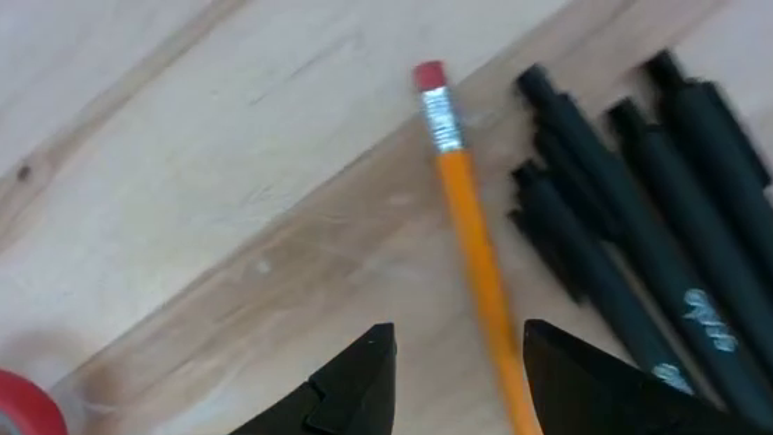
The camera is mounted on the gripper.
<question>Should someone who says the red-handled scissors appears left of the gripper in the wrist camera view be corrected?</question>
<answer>no</answer>
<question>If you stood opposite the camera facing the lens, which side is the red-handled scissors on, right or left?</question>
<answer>right</answer>
